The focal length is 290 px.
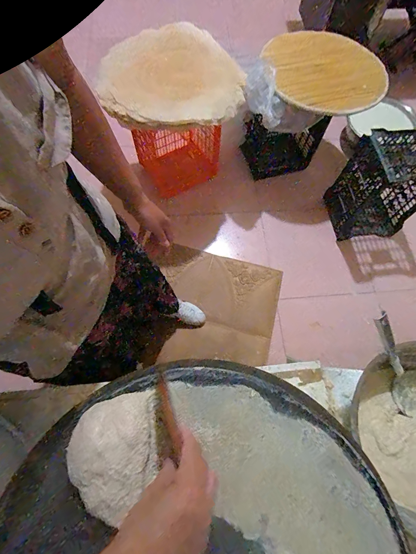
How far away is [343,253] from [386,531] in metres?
1.19

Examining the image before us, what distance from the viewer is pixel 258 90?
3.584 ft

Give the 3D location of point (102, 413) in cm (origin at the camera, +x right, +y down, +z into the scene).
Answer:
(-13.6, 17.7, 37.5)

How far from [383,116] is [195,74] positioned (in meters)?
0.95

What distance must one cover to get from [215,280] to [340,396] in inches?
29.89

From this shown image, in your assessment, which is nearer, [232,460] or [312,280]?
[232,460]

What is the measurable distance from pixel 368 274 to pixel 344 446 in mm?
1121

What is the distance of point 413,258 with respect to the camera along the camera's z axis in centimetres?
136.0

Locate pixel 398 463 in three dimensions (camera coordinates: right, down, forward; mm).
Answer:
(412, 404, 628)

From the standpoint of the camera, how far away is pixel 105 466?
0.34 meters

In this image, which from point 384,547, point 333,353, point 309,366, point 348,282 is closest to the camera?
point 384,547

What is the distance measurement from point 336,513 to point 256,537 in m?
0.11

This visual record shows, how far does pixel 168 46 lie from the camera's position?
108.1cm

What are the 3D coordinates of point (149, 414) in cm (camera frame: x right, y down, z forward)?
(-8.0, 18.8, 39.7)

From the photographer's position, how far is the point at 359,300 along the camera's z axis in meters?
1.30

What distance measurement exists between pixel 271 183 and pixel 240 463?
134.4 cm

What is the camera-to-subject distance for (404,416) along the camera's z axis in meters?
0.66

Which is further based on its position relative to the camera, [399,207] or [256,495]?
[399,207]

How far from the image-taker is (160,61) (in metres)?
1.11

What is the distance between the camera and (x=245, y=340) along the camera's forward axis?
122.3cm

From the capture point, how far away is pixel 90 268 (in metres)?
0.51

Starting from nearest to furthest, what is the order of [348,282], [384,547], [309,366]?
[384,547] → [309,366] → [348,282]
